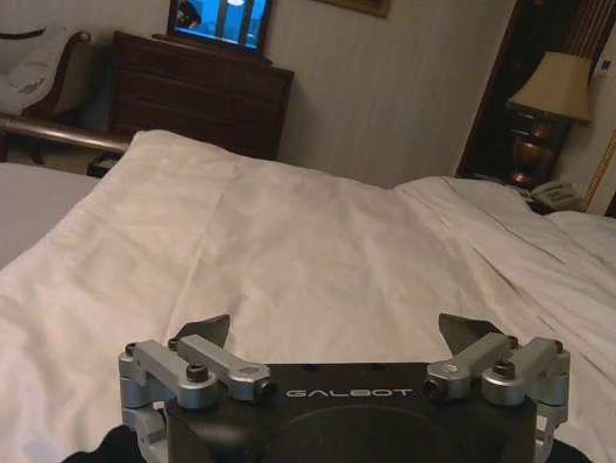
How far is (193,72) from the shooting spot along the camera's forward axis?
294.5 centimetres

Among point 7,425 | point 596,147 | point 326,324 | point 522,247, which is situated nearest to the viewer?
point 7,425

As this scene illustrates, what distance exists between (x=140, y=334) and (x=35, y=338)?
12.8cm

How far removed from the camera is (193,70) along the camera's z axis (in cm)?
293.9

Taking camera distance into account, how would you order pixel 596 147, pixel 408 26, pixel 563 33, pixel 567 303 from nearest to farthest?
pixel 567 303 → pixel 596 147 → pixel 563 33 → pixel 408 26

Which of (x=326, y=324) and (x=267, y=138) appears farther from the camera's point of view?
(x=267, y=138)

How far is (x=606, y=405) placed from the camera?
30.45 inches

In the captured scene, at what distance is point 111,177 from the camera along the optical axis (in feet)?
4.003

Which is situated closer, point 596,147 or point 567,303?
point 567,303

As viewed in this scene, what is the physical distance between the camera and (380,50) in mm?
3485

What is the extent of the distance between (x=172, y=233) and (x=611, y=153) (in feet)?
7.427

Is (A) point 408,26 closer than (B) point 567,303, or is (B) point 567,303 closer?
(B) point 567,303

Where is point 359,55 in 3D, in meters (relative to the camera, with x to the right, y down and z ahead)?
(0.395, -1.354, 3.487)

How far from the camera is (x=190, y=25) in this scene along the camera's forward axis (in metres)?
3.257

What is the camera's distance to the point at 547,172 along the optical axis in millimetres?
2617

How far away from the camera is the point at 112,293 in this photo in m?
0.713

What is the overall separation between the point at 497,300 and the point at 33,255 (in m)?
0.960

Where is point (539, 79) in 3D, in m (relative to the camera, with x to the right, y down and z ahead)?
(1.225, -0.801, 2.382)

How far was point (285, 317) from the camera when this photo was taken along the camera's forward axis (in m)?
0.783

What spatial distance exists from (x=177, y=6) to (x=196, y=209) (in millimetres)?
2687

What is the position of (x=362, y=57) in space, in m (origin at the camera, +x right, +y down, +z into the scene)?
(0.423, -1.339, 3.496)

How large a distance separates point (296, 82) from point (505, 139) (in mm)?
1659

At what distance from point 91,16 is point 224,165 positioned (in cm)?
248.4
